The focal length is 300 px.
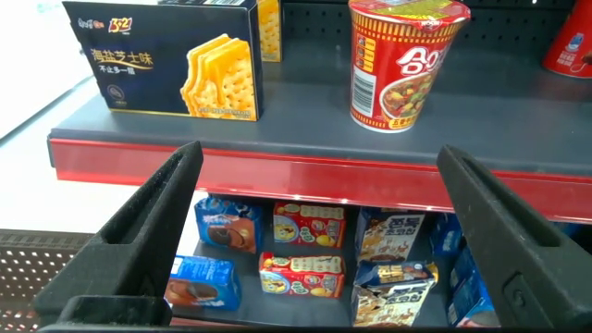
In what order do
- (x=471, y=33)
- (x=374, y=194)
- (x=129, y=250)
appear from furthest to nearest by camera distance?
(x=471, y=33) → (x=374, y=194) → (x=129, y=250)

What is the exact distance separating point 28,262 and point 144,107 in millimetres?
146

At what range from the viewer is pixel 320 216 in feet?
1.766

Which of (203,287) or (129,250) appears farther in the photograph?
(203,287)

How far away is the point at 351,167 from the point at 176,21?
15.3cm

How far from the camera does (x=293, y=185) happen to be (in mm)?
225

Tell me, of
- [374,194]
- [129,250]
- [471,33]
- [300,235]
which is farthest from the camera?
[300,235]

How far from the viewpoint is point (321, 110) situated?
0.255m

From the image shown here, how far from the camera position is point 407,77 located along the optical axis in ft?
0.635

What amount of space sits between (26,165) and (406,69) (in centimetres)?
98.4

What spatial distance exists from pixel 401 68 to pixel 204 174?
157mm

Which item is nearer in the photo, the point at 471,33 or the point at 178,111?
the point at 178,111

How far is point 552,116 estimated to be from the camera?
269 millimetres

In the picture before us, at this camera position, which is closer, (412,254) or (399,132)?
(399,132)

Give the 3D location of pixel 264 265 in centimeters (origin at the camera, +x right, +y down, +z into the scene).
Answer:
(-5.2, 14.8, 48.2)

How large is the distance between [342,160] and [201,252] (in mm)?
439

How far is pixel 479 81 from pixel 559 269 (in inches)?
12.22

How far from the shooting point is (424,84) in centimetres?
20.4

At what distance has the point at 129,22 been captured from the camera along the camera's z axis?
202 mm

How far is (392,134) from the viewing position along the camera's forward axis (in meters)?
0.231

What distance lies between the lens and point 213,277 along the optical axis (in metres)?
0.448

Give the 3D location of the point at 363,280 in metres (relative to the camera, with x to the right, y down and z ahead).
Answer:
(0.086, 0.142, 0.393)

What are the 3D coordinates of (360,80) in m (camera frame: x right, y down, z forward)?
(0.044, -0.063, 0.211)
